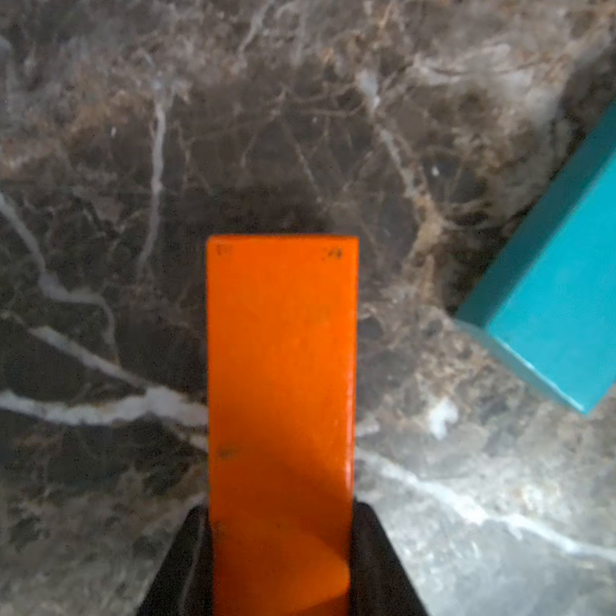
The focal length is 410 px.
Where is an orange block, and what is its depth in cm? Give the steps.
Location: (283, 284)
Edges: (209, 451), (352, 451)
Apparent size = 352 − 209 = 143 px
True size ≈ 2.8 cm
Distance = focal length × true size ÷ apparent size = 410 × 2.8 ÷ 143 = 8.0 cm
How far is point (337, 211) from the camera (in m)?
0.095
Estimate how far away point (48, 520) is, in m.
0.099
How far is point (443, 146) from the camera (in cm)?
9.5
